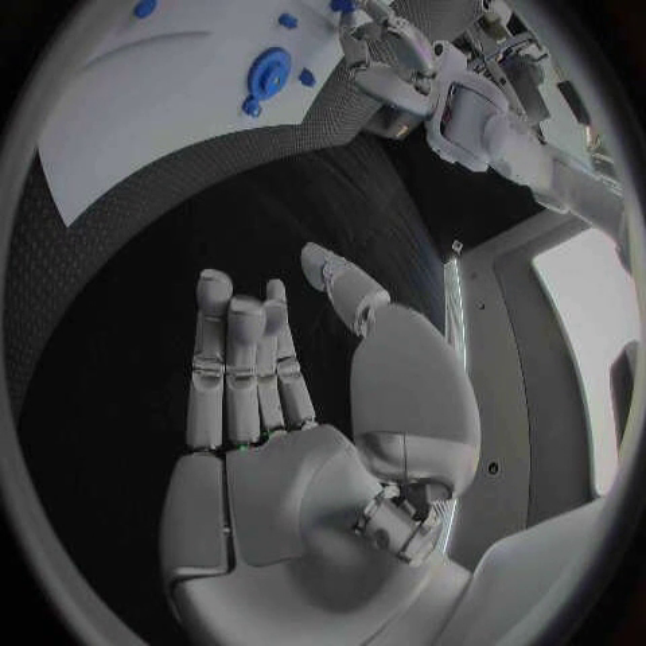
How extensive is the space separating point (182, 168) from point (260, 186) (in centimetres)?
70.5

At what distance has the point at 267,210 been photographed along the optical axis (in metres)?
0.752

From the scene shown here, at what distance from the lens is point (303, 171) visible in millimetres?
959

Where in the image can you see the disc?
(275, 69)

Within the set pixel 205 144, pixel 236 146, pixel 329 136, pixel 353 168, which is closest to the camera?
pixel 205 144

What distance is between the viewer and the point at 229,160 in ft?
0.742

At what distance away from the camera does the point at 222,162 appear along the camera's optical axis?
0.216 metres

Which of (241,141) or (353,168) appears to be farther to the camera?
(353,168)

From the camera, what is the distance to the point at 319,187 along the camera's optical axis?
101.9cm

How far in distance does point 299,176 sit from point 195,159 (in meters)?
0.921

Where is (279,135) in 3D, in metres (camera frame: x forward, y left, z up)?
(0.271, 0.073, 0.288)

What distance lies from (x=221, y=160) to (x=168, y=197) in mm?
91

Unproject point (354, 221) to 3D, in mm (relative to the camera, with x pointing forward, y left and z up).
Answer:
(1170, -259, 566)

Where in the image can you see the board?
[121, 135]

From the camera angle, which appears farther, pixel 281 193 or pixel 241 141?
pixel 281 193

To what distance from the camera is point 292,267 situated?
2.584 ft

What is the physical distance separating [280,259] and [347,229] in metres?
0.568

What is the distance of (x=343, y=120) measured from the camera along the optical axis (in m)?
0.391

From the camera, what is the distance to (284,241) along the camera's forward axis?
2.577 feet
